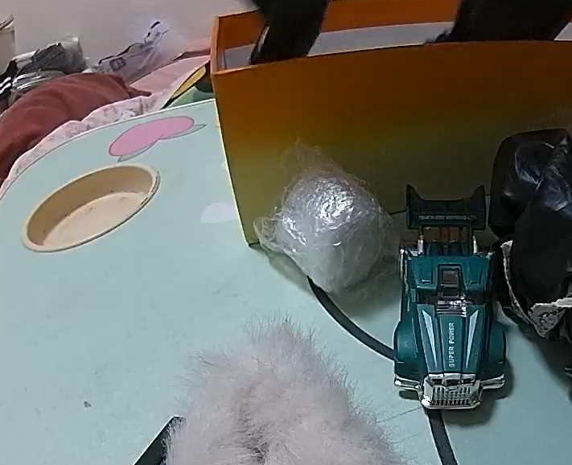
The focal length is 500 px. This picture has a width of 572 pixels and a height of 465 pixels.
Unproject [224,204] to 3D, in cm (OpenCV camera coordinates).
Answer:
(-2.8, -1.2, 21.8)

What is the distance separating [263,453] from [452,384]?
47 mm

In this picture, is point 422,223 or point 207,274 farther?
point 207,274

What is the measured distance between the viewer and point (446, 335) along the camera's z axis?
111mm

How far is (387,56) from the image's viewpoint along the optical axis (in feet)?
0.515

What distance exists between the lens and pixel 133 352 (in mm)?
152

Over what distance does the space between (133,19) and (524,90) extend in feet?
4.788

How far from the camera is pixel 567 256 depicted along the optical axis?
0.321 feet

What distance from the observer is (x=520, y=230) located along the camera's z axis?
0.360 feet

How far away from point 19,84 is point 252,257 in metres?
1.402

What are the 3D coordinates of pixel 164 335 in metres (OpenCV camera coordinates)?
(-0.041, 0.032, 0.156)

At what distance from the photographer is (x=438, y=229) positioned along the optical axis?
14.4 cm

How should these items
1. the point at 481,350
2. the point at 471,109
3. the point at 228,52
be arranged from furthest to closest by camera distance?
the point at 228,52 → the point at 471,109 → the point at 481,350

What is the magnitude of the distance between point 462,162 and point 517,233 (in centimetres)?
7.7

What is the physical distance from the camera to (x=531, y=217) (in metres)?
0.107

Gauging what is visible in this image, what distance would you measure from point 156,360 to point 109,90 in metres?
0.966

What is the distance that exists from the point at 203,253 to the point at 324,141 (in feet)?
0.204

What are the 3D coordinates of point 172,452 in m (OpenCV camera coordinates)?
(-0.025, 0.043, 0.092)

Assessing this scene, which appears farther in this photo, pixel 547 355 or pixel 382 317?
pixel 382 317

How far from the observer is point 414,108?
0.168 meters

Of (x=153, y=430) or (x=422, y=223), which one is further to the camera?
(x=422, y=223)

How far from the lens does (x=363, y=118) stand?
6.69 inches

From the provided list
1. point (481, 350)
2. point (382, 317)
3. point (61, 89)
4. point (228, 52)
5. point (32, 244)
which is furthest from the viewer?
point (61, 89)
